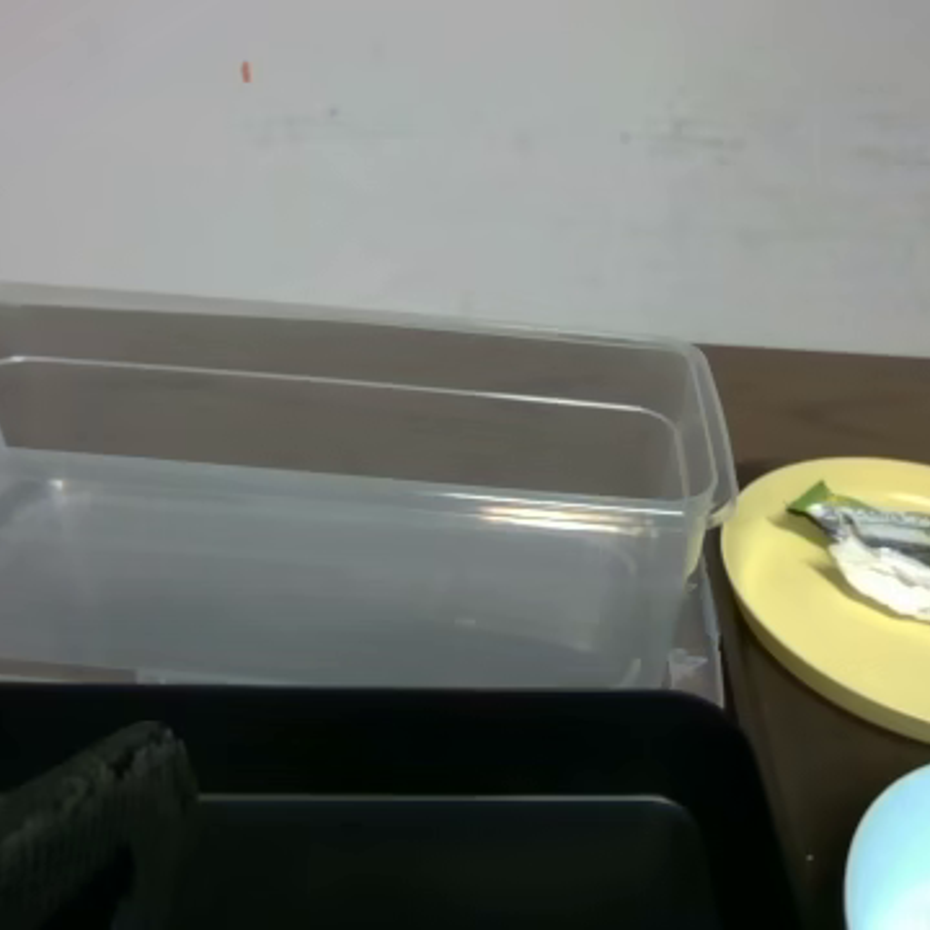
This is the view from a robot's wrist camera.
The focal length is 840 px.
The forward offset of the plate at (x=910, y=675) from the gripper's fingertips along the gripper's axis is 19.2 centimetres.
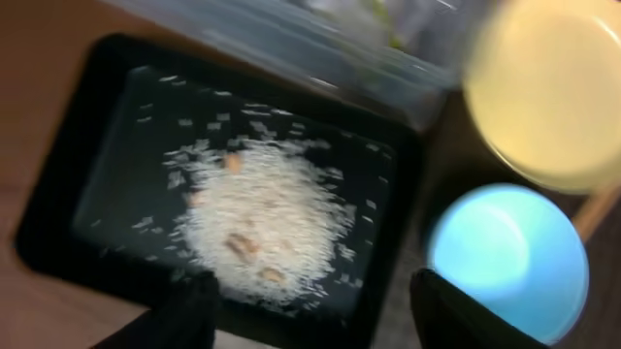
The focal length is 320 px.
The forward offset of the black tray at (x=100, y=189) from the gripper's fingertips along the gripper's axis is 16.0 centimetres.
